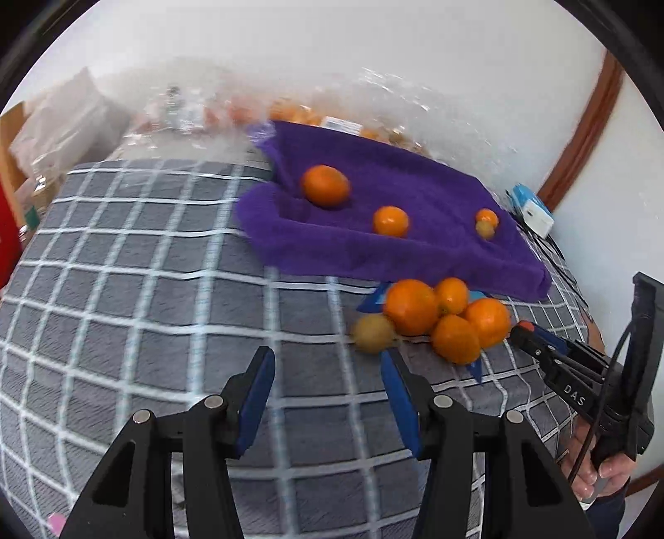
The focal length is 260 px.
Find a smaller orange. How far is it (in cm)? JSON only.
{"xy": [390, 219], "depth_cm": 19.9}
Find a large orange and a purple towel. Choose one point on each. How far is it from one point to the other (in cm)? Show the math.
Large orange: pixel (411, 304), depth ≈ 15.4 cm
Purple towel: pixel (296, 236), depth ≈ 15.1 cm
Offset in the image plane ≈ 8.2 cm
Depth offset = 15.4 - 15.1 = 0.3 cm
Distance = √(offset in the image plane² + depth offset²) = √(8.2² + 0.3²) = 8.2 cm
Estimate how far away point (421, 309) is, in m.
0.154
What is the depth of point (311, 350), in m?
0.144
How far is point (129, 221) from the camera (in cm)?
15.8
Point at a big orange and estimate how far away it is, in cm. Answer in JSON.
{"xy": [455, 341], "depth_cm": 15.2}
